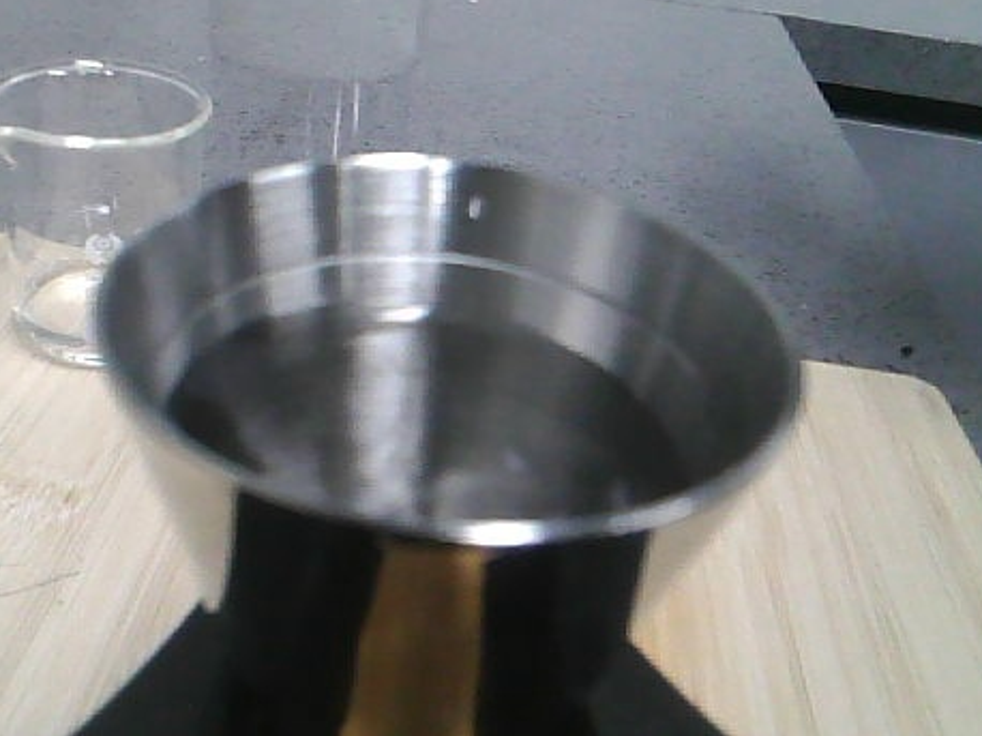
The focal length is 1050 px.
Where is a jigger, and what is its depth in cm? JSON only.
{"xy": [429, 391], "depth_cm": 10.1}
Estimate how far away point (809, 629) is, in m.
0.212
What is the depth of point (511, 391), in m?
0.099
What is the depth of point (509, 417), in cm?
10.0
